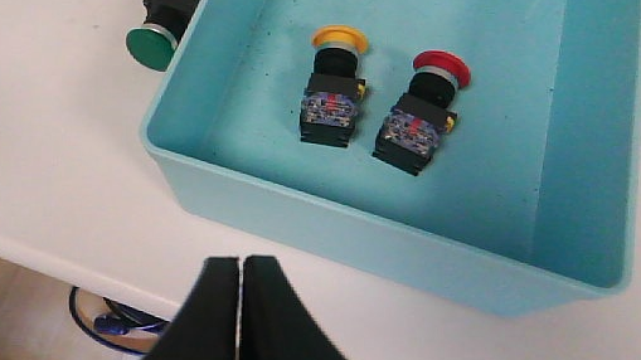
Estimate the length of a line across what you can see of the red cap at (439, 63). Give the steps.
Actual size: about 3.5 cm
Opposite edges: (418, 55), (470, 76)
Size in pixels = sqrt((470 - 418)^2 + (76 - 55)^2) = 56 px
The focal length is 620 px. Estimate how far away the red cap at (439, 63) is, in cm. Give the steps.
Depth = focal length * actual size / size in pixels = 620 * 3.5 / 56 = 38.8 cm
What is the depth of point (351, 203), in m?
0.399
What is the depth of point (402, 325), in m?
0.368
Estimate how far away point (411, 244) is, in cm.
30.2
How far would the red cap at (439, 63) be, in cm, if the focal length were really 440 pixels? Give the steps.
Depth = focal length * actual size / size in pixels = 440 * 3.5 / 56 = 27.5 cm
